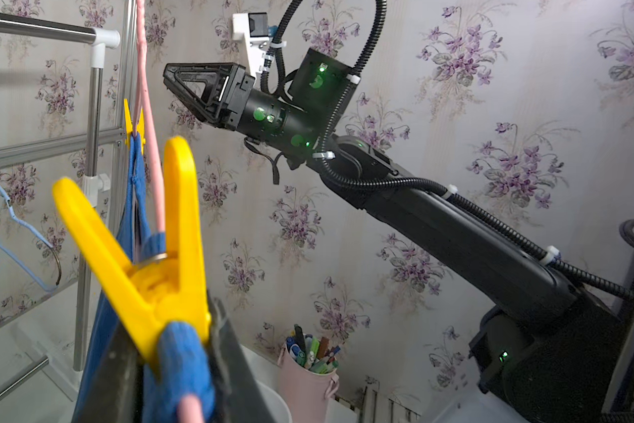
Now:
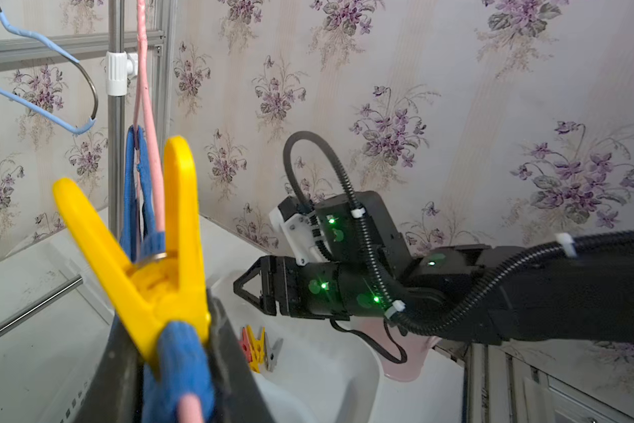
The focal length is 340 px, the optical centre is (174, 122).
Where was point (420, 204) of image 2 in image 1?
[322, 278]
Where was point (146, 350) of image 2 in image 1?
on the gripper
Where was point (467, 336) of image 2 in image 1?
moved
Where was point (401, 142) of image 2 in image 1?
[306, 229]
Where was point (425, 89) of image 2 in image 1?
[318, 190]
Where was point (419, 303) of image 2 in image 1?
moved
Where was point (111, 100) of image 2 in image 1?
hidden
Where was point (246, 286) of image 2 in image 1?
hidden
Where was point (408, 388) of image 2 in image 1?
out of view
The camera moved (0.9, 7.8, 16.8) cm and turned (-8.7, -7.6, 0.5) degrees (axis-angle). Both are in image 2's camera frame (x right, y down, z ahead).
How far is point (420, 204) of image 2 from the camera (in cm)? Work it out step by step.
In image 1: (322, 278)
Lens distortion: small, but non-square pixels can throw off triangulation
Depth by eye ≈ 60.0 cm
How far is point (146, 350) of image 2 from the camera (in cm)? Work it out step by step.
In image 1: it moves with the camera, so can't triangulate
Depth by eye ≈ 6.6 cm
